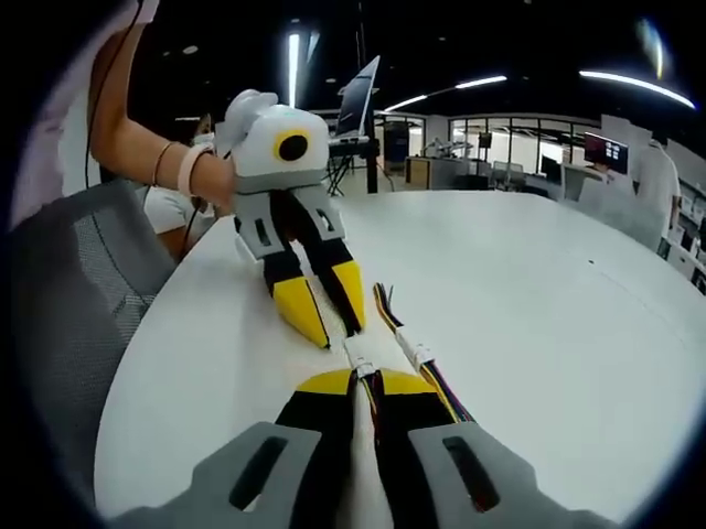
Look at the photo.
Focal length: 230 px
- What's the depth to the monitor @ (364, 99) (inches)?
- 19 in
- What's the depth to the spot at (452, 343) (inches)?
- 6 in
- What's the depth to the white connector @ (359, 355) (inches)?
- 6 in
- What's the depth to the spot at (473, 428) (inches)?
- 2 in
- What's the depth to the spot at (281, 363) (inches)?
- 5 in
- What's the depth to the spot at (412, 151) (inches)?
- 218 in
